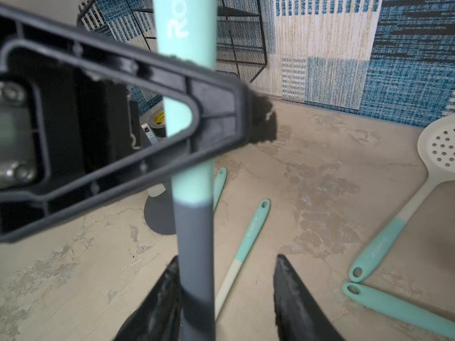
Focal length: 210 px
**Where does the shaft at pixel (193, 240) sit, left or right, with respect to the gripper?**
left

